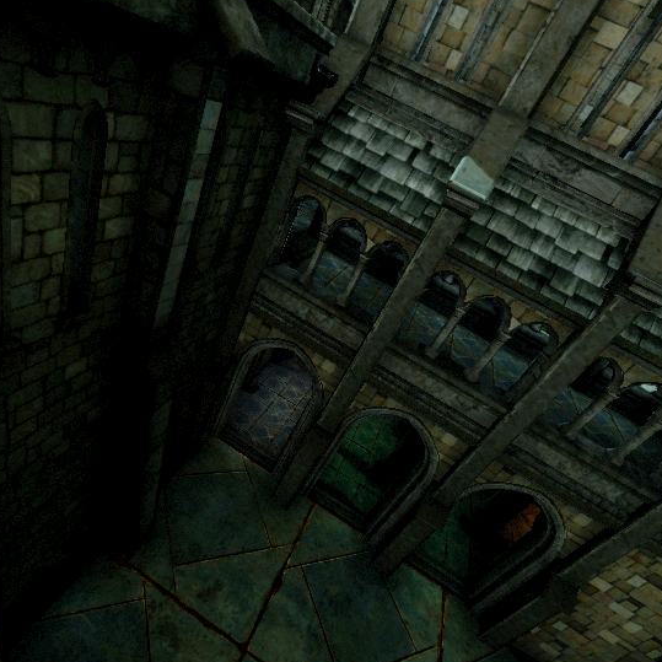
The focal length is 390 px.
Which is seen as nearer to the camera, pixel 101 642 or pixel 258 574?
pixel 101 642

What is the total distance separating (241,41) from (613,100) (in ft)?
21.5

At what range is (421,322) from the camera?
12.4 meters

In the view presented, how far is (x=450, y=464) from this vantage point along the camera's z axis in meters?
9.33

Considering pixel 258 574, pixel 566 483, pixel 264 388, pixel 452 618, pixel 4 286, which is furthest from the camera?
pixel 264 388

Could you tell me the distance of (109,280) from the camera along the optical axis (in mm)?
5127

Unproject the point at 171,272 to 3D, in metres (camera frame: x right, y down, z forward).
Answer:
(-2.27, -0.84, 5.48)

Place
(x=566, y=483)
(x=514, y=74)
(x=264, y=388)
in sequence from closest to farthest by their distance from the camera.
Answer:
(x=514, y=74), (x=566, y=483), (x=264, y=388)

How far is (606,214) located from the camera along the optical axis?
24.3 ft

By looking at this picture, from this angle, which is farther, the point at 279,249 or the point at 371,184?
the point at 279,249

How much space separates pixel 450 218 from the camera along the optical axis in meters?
7.01

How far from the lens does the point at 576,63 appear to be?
22.4ft

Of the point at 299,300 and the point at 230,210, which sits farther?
the point at 299,300

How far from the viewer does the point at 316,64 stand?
21.3 feet

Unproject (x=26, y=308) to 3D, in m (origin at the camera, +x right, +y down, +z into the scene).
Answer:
(-3.31, -0.24, 4.14)

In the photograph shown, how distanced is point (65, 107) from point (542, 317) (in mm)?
7729

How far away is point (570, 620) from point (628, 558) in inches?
98.2

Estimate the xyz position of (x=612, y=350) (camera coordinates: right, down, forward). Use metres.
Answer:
(5.09, 0.35, 7.33)

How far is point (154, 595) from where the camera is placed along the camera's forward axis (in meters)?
8.16

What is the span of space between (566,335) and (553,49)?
193 inches

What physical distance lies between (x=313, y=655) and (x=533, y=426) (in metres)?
6.77

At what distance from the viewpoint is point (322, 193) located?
790 centimetres

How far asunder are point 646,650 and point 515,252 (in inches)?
384
